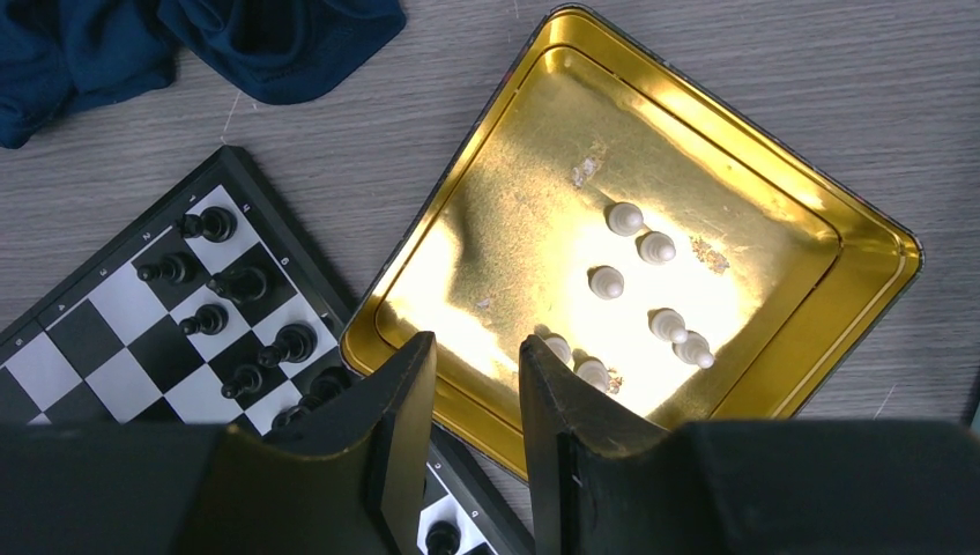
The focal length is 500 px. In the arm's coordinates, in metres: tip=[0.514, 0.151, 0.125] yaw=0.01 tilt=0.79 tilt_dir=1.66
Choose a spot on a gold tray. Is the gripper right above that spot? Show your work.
Gold tray: at (600, 132)
Where the gripper would land: (495, 302)
Error right in the picture ≈ 0.050 m
Error up in the picture ≈ 0.081 m
Picture right, in the arm's axes = (cos(yaw), sin(yaw)) = (cos(0.01), sin(0.01)) = (1.000, 0.010)
Picture up, in the arm's axes = (-sin(yaw), cos(yaw)) = (-0.010, 1.000)
Move = error right × picture right + error up × picture up = 0.050 × (1.000, 0.010) + 0.081 × (-0.010, 1.000) = (0.049, 0.082) m
Goal = tip + move = (0.514, 0.151) + (0.049, 0.082) = (0.563, 0.233) m
Distance to move = √(0.049² + 0.082²) = 0.096 m
Lined up (within 0.02 m)? 0.096 ≥ 0.02, so no
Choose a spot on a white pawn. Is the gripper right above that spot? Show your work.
White pawn: at (624, 220)
Where the gripper would land: (495, 302)
Error right in the picture ≈ 0.061 m
Error up in the picture ≈ 0.039 m
Picture right, in the arm's axes = (cos(yaw), sin(yaw)) = (cos(0.01), sin(0.01)) = (1.000, 0.010)
Picture up, in the arm's axes = (-sin(yaw), cos(yaw)) = (-0.010, 1.000)
Move = error right × picture right + error up × picture up = 0.061 × (1.000, 0.010) + 0.039 × (-0.010, 1.000) = (0.061, 0.040) m
Goal = tip + move = (0.514, 0.151) + (0.061, 0.040) = (0.575, 0.191) m
Distance to move = √(0.061² + 0.040²) = 0.073 m
Lined up (within 0.02 m)? 0.073 ≥ 0.02, so no
